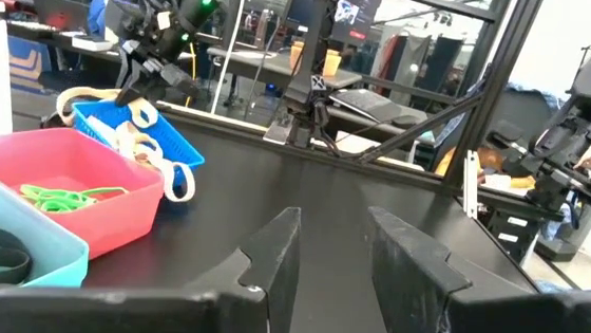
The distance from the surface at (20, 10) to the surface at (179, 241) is 267 cm.
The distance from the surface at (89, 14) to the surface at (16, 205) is 240 cm.
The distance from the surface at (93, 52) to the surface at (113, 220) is 190 cm.
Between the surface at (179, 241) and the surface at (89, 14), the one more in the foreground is the surface at (179, 241).
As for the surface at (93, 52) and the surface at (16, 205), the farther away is the surface at (93, 52).
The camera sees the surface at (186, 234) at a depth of 41 cm.
